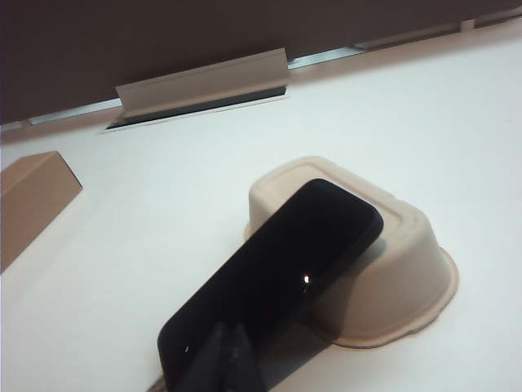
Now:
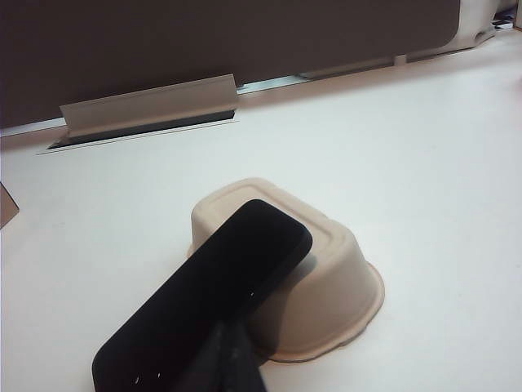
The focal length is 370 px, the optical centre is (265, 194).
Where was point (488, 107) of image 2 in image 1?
out of view
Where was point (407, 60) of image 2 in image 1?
[475, 26]
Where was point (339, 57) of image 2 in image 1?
[398, 25]
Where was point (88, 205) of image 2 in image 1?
[146, 183]
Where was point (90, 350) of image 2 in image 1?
[156, 323]
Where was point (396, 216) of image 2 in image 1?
[469, 196]
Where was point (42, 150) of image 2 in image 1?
[100, 130]
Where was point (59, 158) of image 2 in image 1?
[117, 138]
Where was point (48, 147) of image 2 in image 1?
[106, 127]
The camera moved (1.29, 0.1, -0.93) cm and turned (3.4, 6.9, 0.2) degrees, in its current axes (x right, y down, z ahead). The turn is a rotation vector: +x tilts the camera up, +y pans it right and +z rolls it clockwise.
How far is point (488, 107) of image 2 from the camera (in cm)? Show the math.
Same point in image 1: out of view, so can't triangulate
Depth ≈ 50.0 cm
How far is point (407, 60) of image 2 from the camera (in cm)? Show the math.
Same point in image 1: (475, 26)
Lens distortion: small
Corrected for the turn = (475, 26) rotated by (-3.4, -6.9, -0.2) degrees = (415, 60)
Parallax in x = 415 - 407 = 8 px, too small to triangulate
Depth ≈ 73.8 cm
